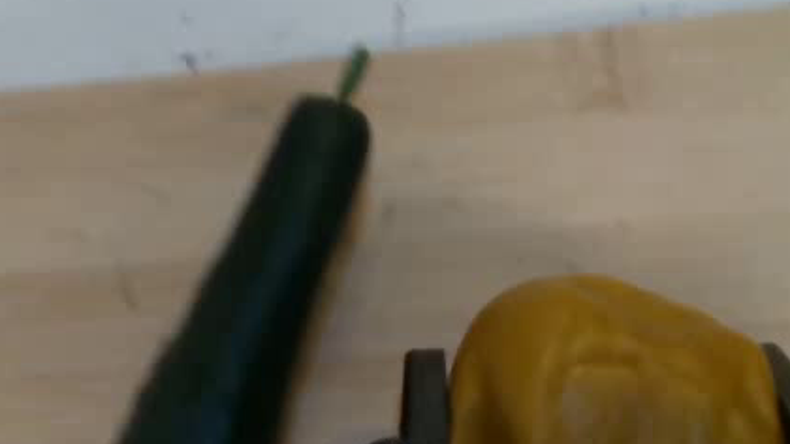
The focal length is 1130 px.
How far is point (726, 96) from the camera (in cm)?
25.3
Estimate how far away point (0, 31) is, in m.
0.30
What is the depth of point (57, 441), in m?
0.25
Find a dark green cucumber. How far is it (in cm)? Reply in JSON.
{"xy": [207, 409], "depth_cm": 21.0}
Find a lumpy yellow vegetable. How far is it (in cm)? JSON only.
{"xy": [617, 418], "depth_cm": 15.0}
